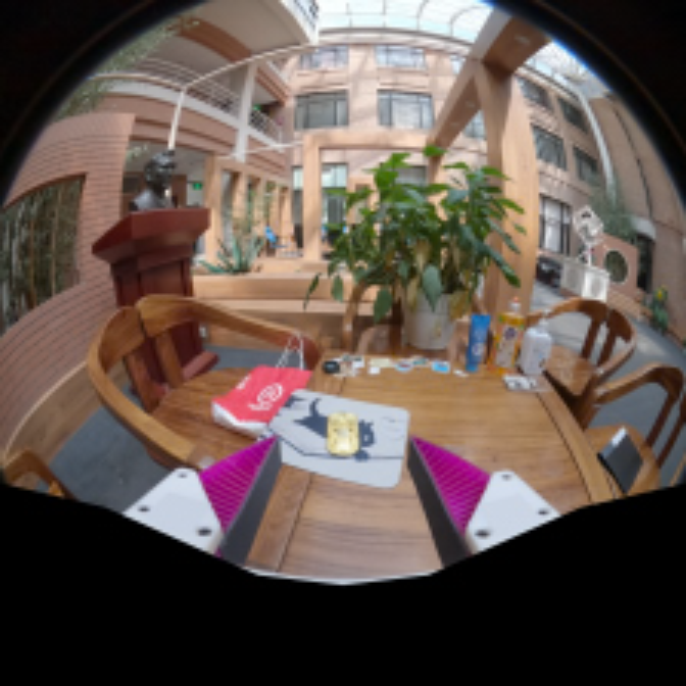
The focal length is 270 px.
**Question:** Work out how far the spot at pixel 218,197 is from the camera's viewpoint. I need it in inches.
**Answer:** Looks like 174.9 in.

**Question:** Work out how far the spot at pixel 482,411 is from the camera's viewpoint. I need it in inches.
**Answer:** Looks like 20.5 in.

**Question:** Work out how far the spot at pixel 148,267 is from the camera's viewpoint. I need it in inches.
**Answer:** Looks like 42.6 in.

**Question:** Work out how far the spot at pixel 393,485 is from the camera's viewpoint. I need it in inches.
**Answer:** Looks like 14.4 in.

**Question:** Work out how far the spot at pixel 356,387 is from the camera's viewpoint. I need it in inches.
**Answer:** Looks like 24.3 in.

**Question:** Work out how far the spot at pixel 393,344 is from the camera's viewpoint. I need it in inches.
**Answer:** Looks like 47.7 in.

